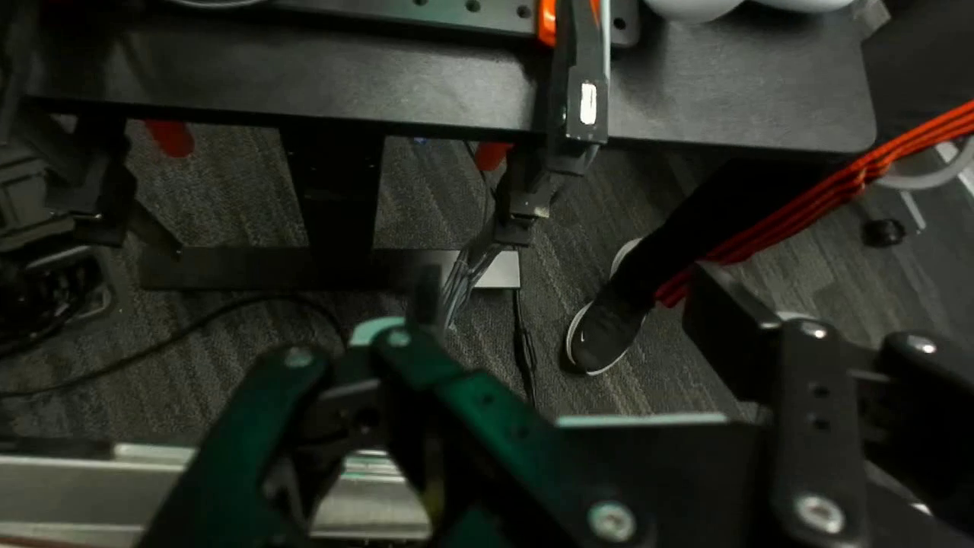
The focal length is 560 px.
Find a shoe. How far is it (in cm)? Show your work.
Position in the image: (606, 324)
Edge pixels: (575, 369), (625, 299)
Apparent span = √((625 - 575)² + (369 - 299)²) = 86 px
Real span ≈ 18.4 cm
Distance = focal length · real span / apparent span = 560 · 18.4 / 86 = 119.8 cm
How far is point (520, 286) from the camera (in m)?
1.25
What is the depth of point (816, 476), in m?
0.07
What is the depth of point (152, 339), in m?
1.12
